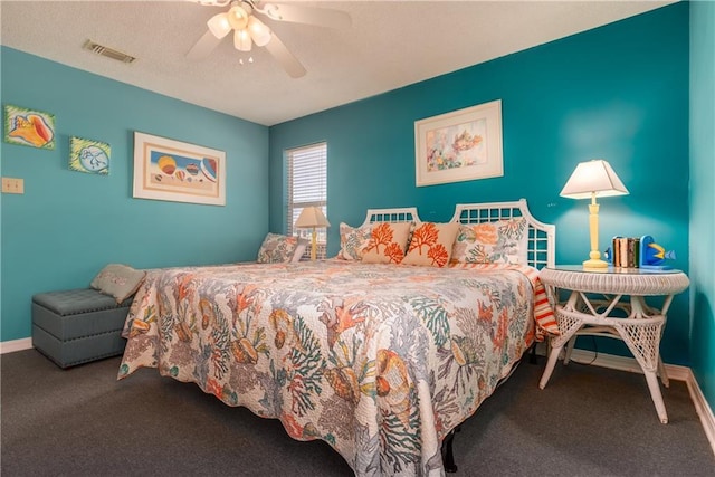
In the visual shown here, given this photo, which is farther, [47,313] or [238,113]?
[238,113]

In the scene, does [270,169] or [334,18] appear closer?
[334,18]

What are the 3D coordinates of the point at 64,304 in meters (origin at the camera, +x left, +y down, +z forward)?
(2.10, 0.47, 2.45)

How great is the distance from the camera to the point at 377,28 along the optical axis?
246 cm

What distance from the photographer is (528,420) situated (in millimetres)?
1696

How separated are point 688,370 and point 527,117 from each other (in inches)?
80.1

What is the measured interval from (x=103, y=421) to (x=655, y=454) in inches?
98.5

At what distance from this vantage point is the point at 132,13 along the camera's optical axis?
2291 mm

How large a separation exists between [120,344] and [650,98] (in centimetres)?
422

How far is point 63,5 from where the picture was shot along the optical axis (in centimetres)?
222

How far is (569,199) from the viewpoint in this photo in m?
2.62

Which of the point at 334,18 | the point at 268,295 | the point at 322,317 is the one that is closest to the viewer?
the point at 322,317

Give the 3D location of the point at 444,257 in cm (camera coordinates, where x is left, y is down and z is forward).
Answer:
(-65, 14, 255)

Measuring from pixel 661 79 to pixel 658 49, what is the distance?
0.21 m

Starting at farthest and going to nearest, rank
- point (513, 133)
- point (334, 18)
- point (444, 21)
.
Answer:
point (513, 133)
point (444, 21)
point (334, 18)

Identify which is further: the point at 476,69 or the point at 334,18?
the point at 476,69

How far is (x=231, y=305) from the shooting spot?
1585 millimetres

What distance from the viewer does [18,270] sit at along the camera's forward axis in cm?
277

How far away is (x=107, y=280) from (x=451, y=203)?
10.1 ft

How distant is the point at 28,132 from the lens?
2.82 metres

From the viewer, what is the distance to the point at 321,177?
428cm

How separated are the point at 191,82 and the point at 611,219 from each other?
379 centimetres

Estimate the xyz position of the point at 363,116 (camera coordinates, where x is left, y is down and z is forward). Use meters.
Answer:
(-0.07, -1.35, 3.79)
